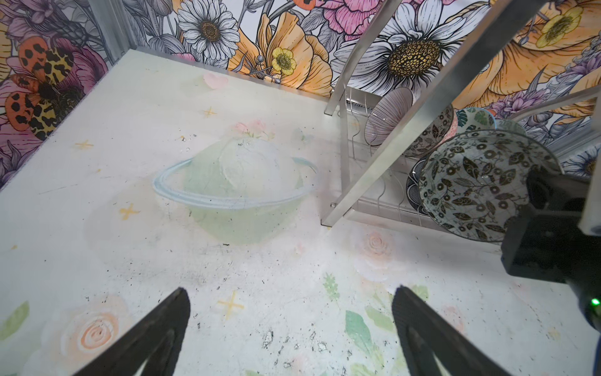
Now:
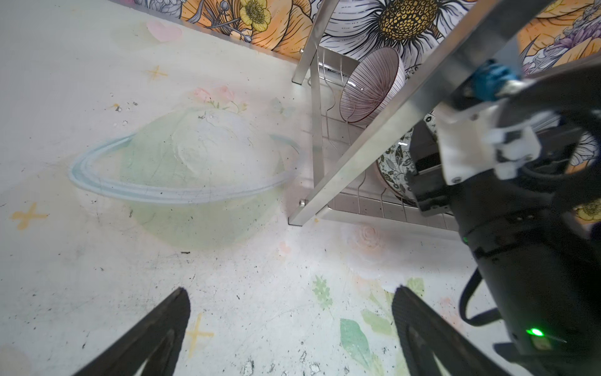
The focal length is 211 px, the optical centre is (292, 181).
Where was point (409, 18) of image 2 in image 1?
[415, 58]
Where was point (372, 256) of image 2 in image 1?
[377, 261]
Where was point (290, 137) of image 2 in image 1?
[309, 159]
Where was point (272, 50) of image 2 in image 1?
[297, 88]
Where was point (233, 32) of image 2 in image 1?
[266, 77]
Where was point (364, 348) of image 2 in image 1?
[366, 338]
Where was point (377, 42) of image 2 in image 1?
[388, 78]
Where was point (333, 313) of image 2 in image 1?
[340, 305]
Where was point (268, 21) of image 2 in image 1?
[293, 67]
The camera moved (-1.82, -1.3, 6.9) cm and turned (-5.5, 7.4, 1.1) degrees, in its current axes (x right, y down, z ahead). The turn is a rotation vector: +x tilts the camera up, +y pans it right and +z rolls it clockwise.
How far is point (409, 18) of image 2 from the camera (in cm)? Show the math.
In image 1: (415, 58)
Lens distortion: small, but non-square pixels can throw off triangulation
Depth by eye ≈ 40.4 cm
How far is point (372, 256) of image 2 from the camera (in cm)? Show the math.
In image 1: (377, 261)
Lens distortion: small
With the camera's turn undone = (377, 261) rotated by (5.5, -7.4, -1.1) degrees = (346, 235)
Parallax in x = 346 - 372 = -26 px
Pixels from centre = 346 - 292 = 54 px
Depth = (focal length * move right - pixels from centre * move ahead) / parallax = (211 * (-1.82) - 54 * 6.9) / (-26) = (-384.02 - 372.6) / (-26) = -756.62 / (-26) = 29.1 cm
